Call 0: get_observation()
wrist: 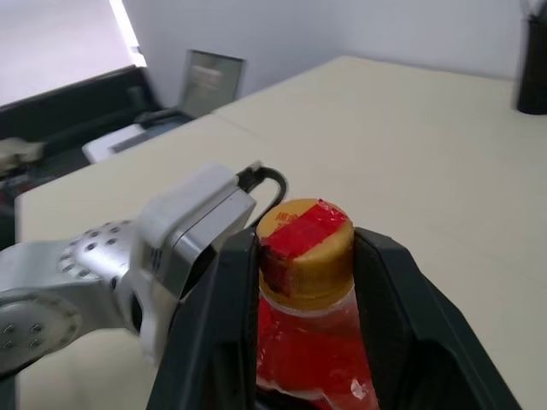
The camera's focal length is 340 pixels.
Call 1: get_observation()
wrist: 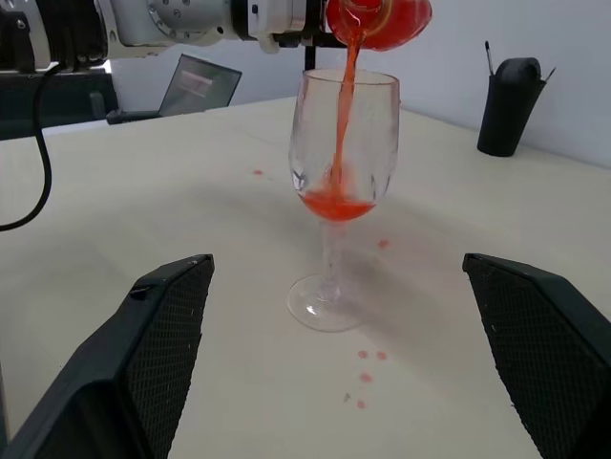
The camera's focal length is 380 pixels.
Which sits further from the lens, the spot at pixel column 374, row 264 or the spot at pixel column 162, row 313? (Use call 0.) the spot at pixel column 162, row 313
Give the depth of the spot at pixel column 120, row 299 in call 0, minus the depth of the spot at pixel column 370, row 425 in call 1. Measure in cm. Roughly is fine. -4 cm
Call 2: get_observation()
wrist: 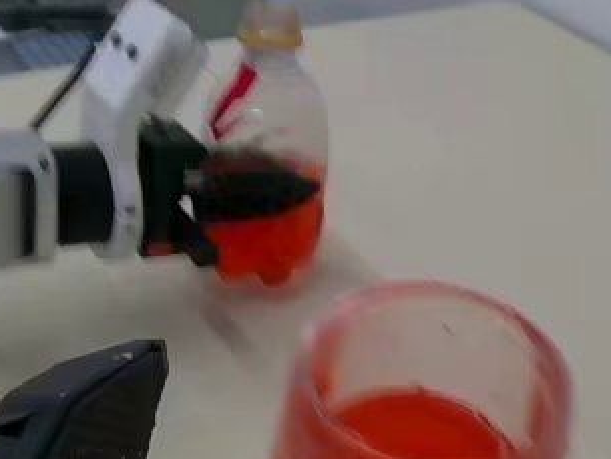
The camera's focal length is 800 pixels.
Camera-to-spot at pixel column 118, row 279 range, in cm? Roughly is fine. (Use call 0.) 18 cm
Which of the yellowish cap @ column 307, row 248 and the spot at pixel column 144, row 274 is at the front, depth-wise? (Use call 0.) the yellowish cap @ column 307, row 248
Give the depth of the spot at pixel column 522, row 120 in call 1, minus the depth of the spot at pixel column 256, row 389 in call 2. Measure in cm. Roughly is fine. 20 cm
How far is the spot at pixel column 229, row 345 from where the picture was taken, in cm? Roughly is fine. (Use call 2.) 41 cm
